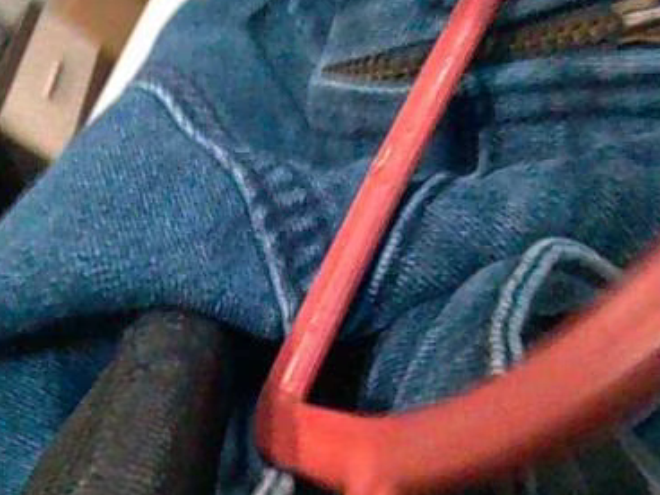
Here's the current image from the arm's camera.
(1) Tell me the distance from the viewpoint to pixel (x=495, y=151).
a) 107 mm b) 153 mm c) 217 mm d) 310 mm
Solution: a
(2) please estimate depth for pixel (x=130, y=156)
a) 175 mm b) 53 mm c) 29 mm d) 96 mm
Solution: d
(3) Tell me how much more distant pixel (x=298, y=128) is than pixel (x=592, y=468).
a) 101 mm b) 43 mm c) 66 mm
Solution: c
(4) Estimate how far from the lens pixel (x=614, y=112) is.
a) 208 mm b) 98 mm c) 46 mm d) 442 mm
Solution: b
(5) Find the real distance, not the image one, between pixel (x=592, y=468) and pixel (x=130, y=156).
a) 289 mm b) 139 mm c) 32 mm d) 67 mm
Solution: d
